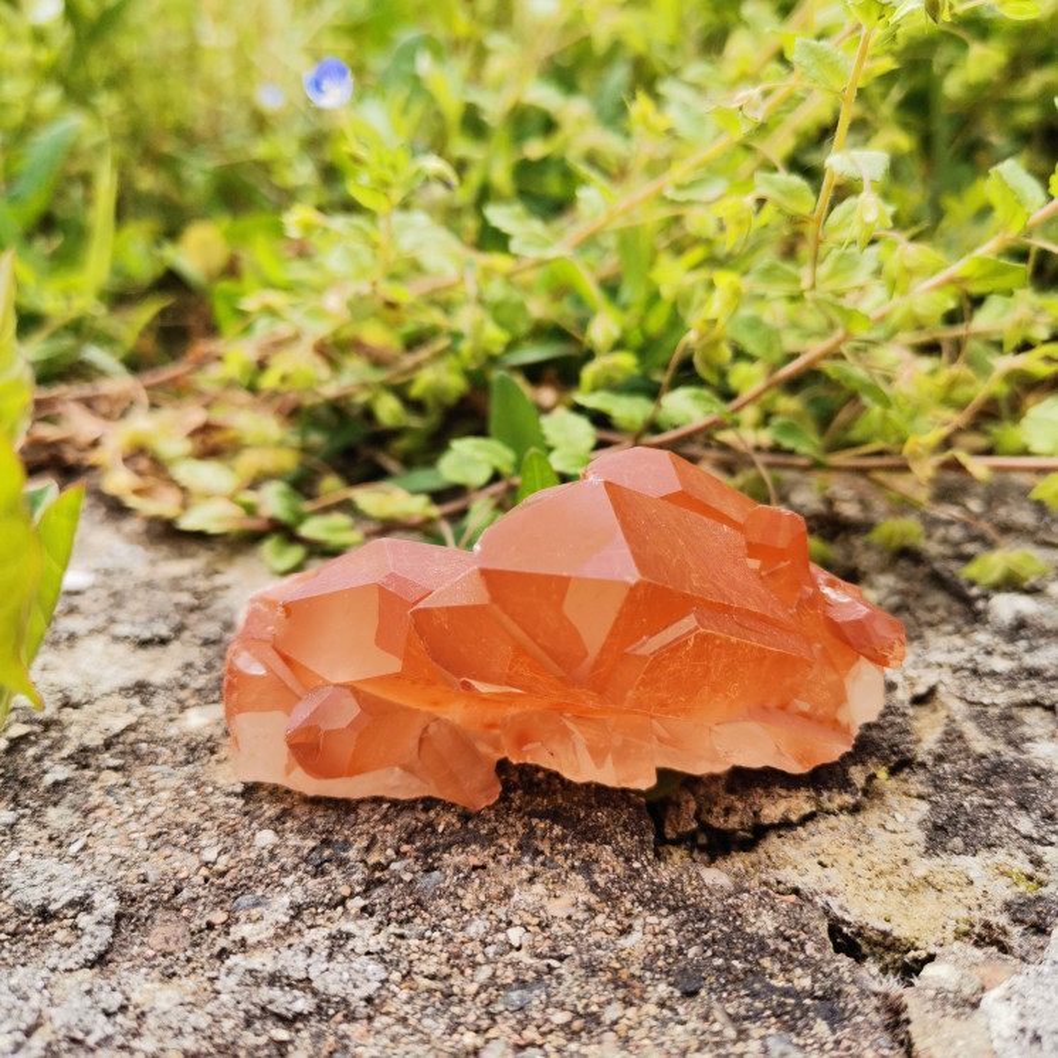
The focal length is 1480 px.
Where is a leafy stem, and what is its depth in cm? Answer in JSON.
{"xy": [837, 151], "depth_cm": 20.4}
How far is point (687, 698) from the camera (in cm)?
19.0
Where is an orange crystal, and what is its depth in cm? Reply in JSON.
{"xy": [559, 647], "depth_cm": 18.4}
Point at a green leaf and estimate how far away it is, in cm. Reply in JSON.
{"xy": [51, 563], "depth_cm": 19.6}
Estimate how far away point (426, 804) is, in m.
0.202
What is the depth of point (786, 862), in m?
0.195
